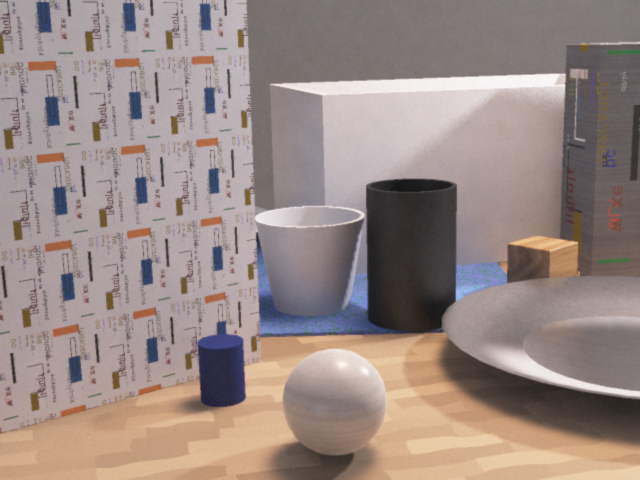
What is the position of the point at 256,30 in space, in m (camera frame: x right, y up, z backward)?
(-0.298, 0.983, -4.192)

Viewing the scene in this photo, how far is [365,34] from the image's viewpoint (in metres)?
4.09

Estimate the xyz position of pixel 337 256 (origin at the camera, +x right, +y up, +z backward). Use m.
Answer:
(0.014, -0.013, -0.711)

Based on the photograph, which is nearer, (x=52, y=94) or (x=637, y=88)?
(x=52, y=94)

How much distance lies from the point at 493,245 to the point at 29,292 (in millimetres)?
496

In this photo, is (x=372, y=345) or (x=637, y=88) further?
(x=637, y=88)

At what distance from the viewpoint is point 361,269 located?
0.85 meters

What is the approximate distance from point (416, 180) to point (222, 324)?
0.696 ft

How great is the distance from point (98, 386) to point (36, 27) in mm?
218

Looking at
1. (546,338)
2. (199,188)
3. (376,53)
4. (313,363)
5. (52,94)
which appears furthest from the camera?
(376,53)

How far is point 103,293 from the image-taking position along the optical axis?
548mm

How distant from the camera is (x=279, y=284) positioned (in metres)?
0.72

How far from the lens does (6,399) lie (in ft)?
1.71

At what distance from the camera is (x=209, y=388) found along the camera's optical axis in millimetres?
552

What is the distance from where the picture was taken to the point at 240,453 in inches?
19.27

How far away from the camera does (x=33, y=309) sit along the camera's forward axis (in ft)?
1.71

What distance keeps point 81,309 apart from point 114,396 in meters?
0.06
